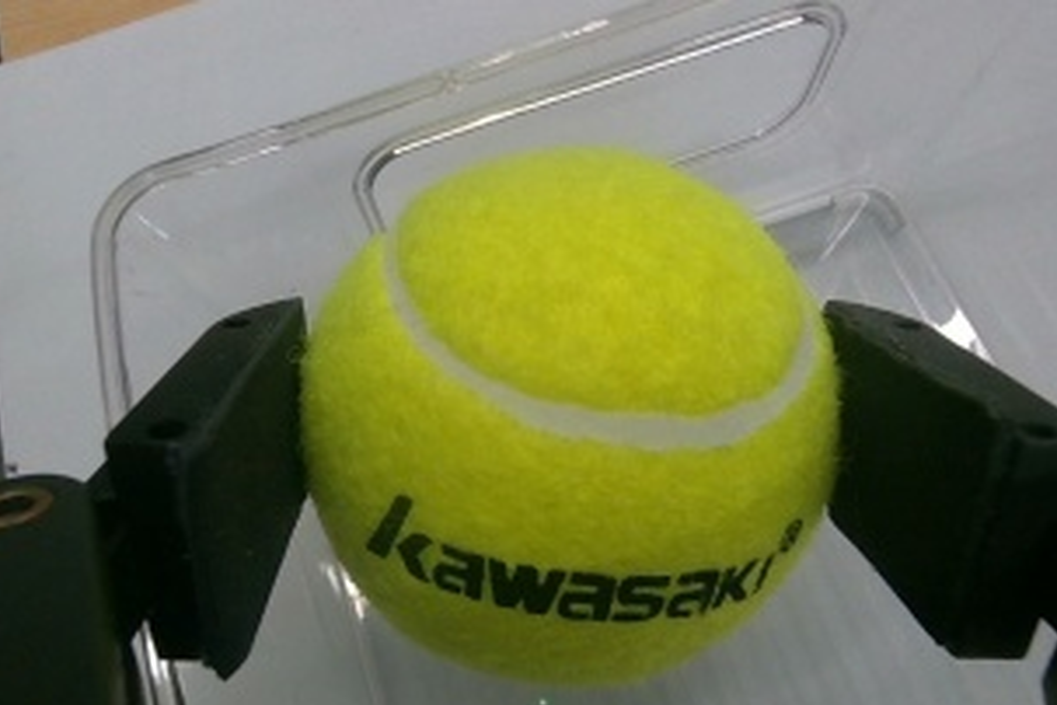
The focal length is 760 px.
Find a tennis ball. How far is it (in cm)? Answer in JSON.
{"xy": [570, 371], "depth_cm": 8.1}
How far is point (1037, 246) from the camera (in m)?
0.176
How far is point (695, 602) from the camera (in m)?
0.086
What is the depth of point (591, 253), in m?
0.089
